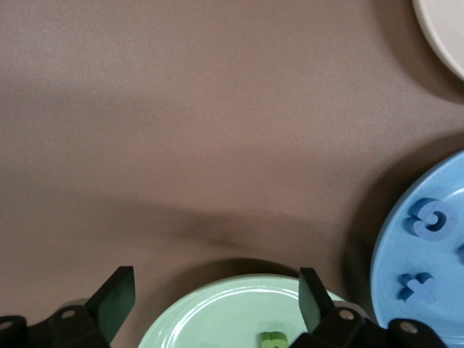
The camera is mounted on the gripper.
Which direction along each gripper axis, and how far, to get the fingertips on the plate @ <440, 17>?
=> 0.139m right / 0.160m up / 0.025m forward
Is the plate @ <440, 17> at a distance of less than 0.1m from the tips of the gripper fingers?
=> nope
